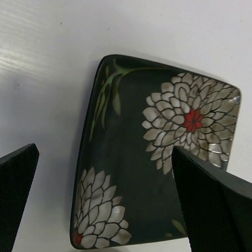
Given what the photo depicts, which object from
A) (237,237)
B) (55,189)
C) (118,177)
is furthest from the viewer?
(118,177)

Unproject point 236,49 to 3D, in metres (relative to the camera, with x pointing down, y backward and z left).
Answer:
(-0.097, -0.305, -0.141)

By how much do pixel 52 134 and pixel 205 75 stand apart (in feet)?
0.631

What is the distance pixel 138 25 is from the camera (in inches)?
9.35

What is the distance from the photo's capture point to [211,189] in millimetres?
91

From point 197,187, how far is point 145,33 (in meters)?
0.184

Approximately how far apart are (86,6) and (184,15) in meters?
0.113

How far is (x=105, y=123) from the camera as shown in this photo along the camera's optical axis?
22.8 centimetres

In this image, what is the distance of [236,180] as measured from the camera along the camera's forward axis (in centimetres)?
9.5

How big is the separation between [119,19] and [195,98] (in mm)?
122

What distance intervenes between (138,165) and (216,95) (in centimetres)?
12.3

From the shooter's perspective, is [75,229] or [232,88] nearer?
[75,229]

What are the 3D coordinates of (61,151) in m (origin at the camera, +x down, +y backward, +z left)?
(0.025, -0.226, 0.062)

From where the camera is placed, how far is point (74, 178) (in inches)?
9.34

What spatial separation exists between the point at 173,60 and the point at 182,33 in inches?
1.21

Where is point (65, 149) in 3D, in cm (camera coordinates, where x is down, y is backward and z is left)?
(2.3, -22.7, 5.9)

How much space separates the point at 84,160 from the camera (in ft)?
0.716

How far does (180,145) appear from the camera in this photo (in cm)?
28.5

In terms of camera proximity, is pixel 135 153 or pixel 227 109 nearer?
pixel 135 153

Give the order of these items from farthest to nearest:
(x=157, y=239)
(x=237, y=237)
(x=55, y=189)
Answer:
1. (x=157, y=239)
2. (x=55, y=189)
3. (x=237, y=237)

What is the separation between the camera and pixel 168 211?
28.6 centimetres

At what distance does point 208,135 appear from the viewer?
0.967 ft

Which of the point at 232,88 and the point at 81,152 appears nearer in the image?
the point at 81,152
